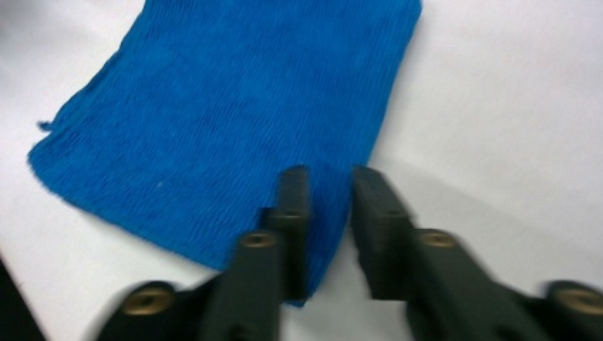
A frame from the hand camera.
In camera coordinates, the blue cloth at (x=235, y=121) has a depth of 15.2 cm.
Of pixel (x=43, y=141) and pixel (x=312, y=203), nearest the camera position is pixel (x=312, y=203).
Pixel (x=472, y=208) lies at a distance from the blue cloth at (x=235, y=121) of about 11.1 cm.
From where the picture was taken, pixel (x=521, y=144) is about 12.4 cm away.
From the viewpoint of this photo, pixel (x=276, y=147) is 13.6 cm away.
